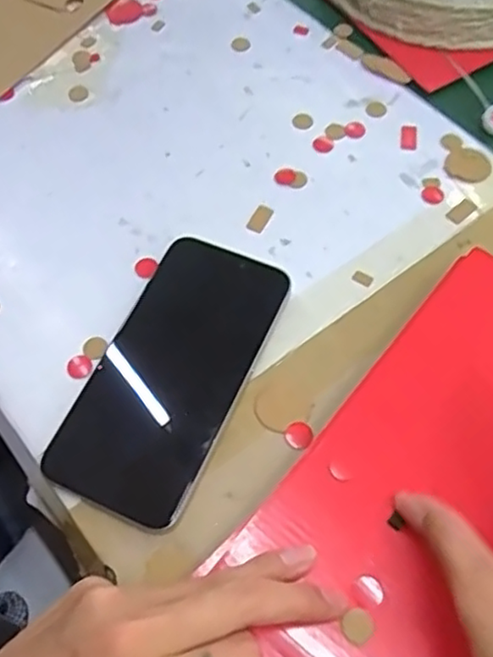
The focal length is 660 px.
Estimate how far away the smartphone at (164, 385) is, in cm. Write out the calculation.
Edge pixels: (229, 250), (99, 505)
True span parallel to the image plane ≈ 15.1 cm
Apparent span = √((229 − 99)² + (505 − 250)²) = 286 px
Distance = focal length × true span ÷ apparent span = 660 × 15.1 ÷ 286 = 34.8 cm
